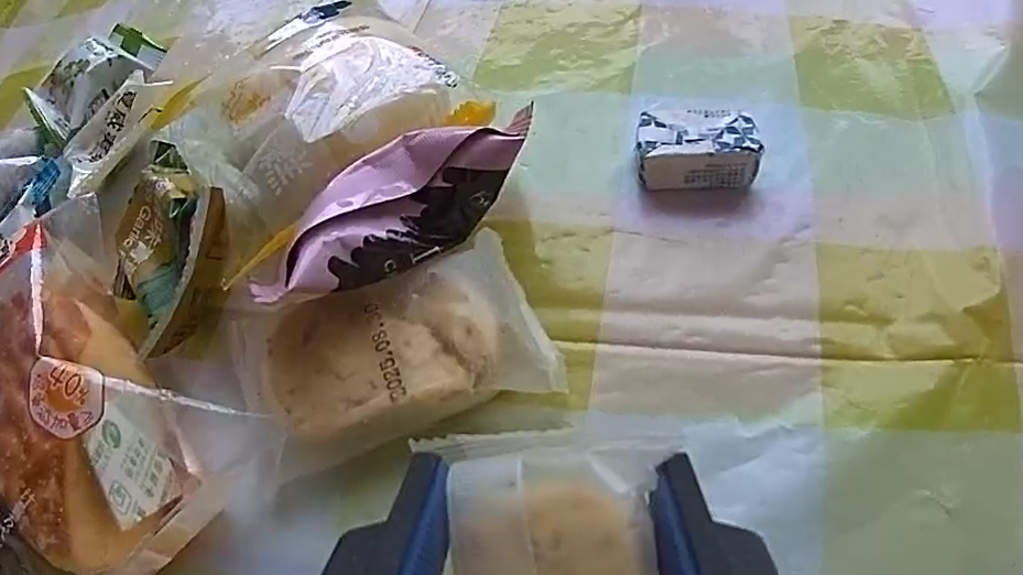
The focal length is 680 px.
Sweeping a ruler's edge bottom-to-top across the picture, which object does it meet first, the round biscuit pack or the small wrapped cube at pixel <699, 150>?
the round biscuit pack
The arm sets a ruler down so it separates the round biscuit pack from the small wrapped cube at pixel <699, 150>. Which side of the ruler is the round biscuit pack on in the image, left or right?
left
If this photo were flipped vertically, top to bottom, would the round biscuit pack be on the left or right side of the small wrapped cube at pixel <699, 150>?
left
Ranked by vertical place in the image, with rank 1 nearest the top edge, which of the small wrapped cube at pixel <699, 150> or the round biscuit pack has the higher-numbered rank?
the round biscuit pack
